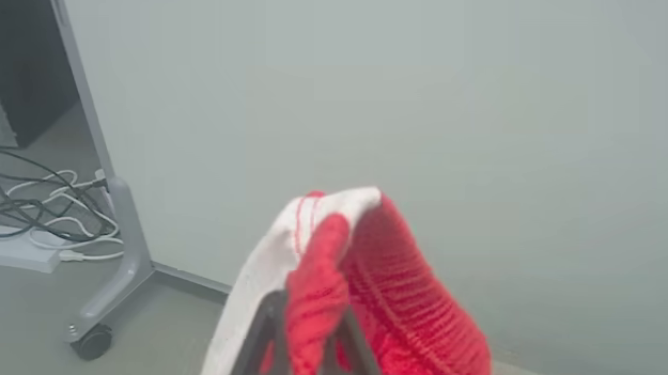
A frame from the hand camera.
Can you tell how far the surface at (x=195, y=137) is from the camera? No need to be exact.
Answer: roughly 69 cm
Which object, the surface at (x=652, y=75) or the surface at (x=282, y=30), has more distance to the camera?
Answer: the surface at (x=282, y=30)
Camera-to-surface at (x=89, y=21) range? No need to be exact.
Answer: roughly 66 cm
